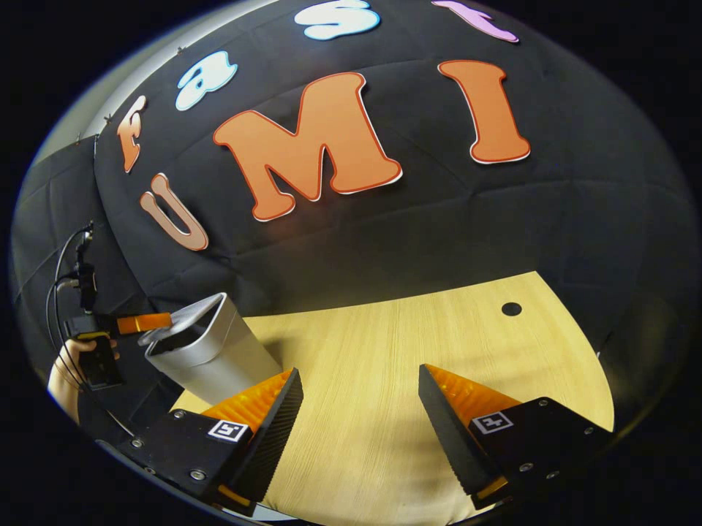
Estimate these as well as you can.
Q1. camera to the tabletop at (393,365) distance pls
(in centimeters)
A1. I'd estimate 58.0 centimeters.

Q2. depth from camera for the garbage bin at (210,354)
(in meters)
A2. 0.396 meters or so.

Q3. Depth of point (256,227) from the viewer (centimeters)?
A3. 68.5 centimeters.

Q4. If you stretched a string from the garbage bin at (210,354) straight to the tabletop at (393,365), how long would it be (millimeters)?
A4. My estimate is 458 millimeters.

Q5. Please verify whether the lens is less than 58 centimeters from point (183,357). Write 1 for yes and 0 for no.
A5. 1

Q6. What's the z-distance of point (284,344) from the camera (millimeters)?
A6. Somewhere near 792 millimeters.

